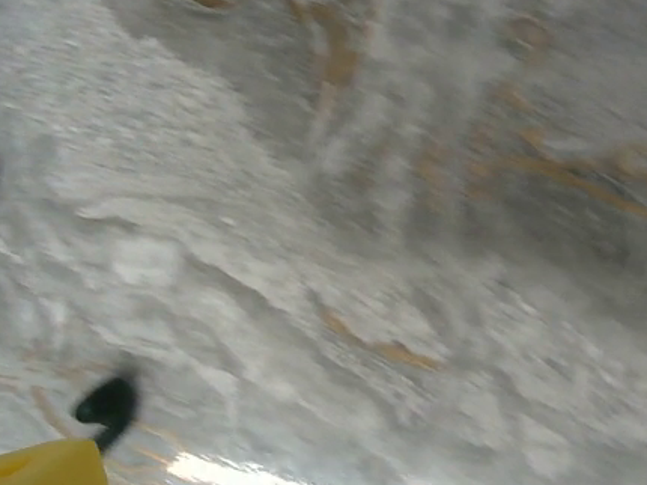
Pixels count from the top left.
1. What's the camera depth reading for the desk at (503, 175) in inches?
5.6
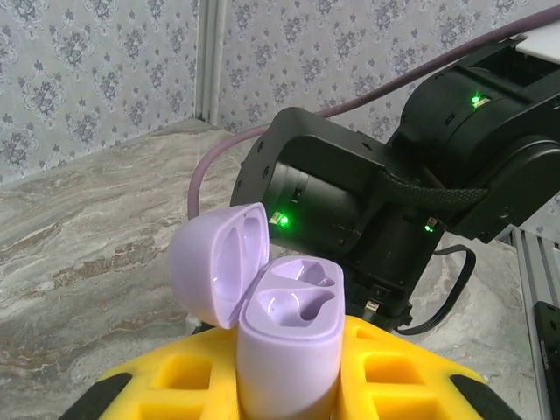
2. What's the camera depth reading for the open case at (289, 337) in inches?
2.3
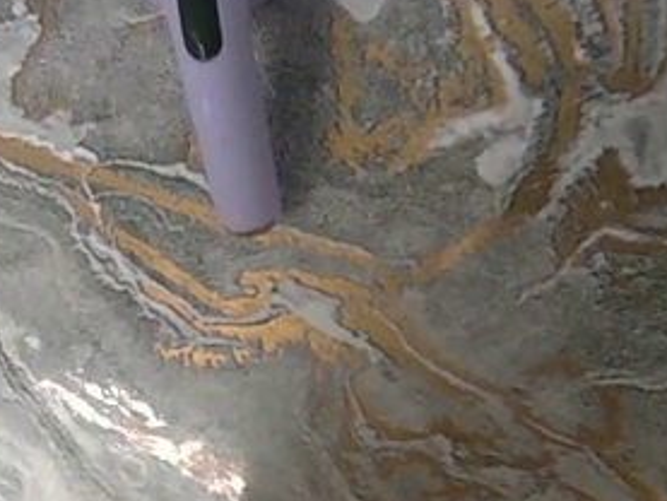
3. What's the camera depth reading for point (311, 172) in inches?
3.4
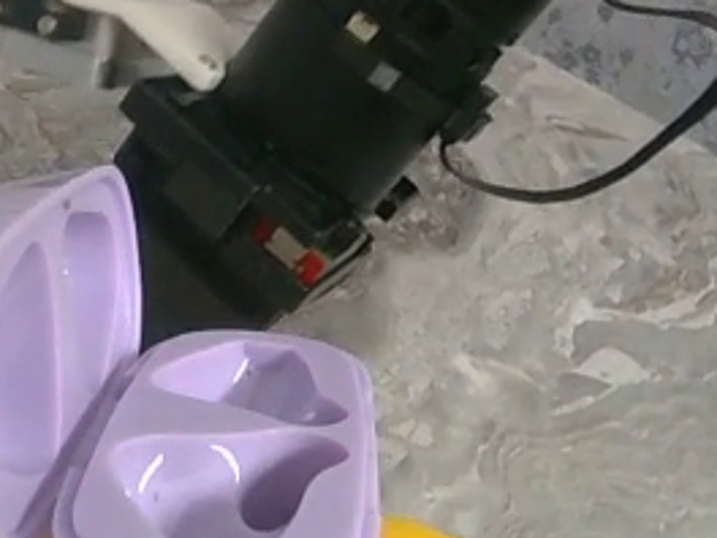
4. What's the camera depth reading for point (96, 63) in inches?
11.6
